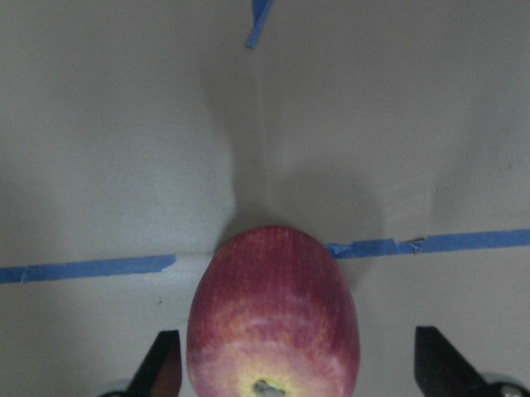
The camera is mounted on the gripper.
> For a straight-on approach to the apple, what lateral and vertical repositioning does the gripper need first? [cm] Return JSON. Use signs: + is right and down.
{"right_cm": -0.9, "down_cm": -1.3}
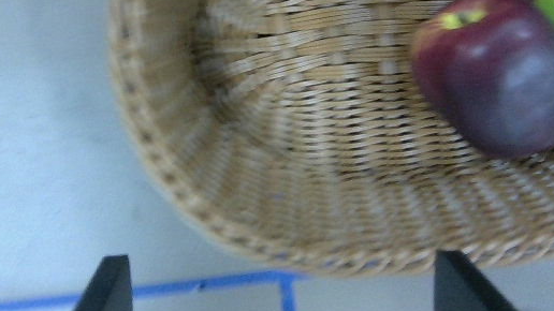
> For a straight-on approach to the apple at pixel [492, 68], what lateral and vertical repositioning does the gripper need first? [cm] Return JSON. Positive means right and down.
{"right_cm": 10.6, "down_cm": -5.8}
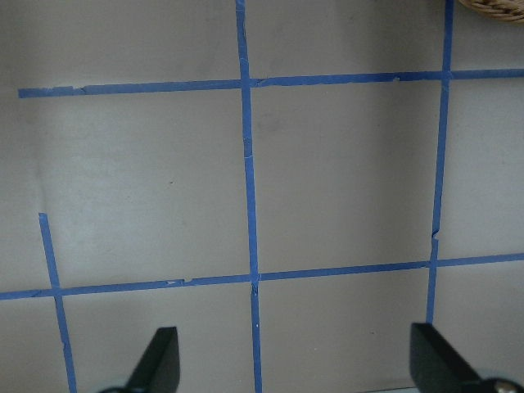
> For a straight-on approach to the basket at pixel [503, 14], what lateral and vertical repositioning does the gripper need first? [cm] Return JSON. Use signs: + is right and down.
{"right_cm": 21.6, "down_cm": -21.2}
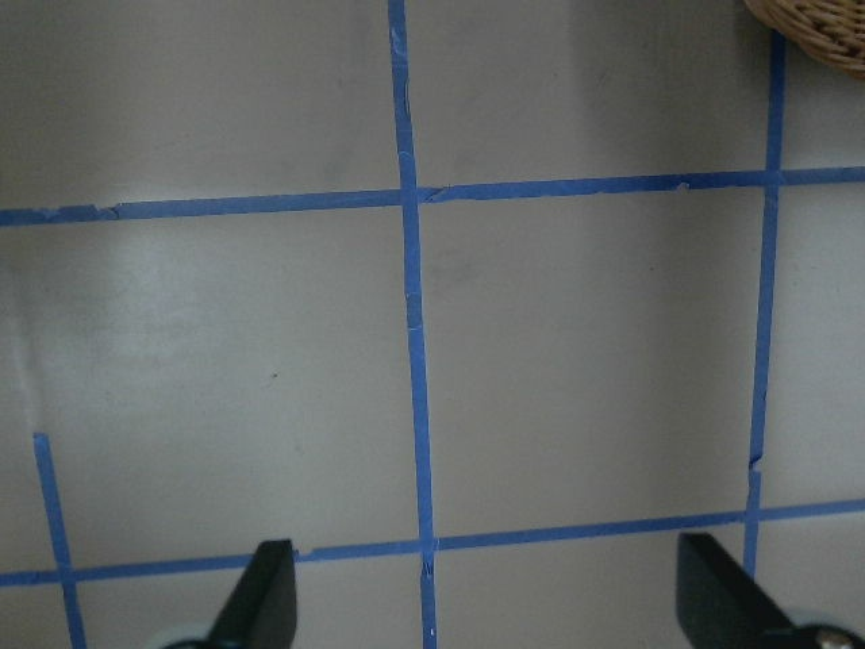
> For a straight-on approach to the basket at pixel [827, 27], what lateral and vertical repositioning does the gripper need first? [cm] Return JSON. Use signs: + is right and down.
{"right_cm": 18.5, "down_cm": -19.2}
